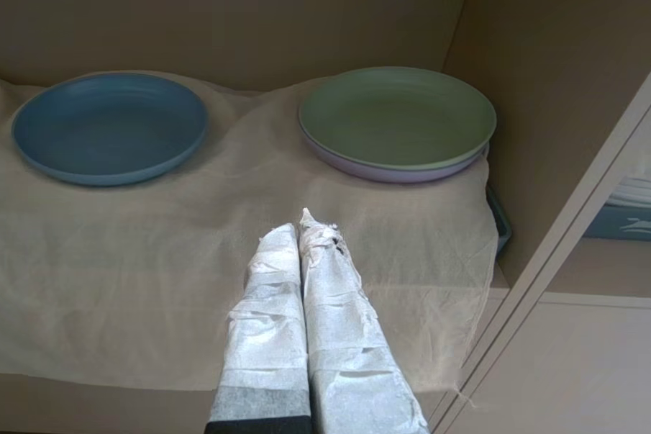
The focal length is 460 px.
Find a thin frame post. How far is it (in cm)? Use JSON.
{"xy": [582, 217], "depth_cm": 39.6}
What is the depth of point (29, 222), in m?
0.426
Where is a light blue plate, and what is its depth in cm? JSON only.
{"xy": [111, 125], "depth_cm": 50.9}
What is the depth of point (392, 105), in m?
0.529
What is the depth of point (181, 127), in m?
0.500
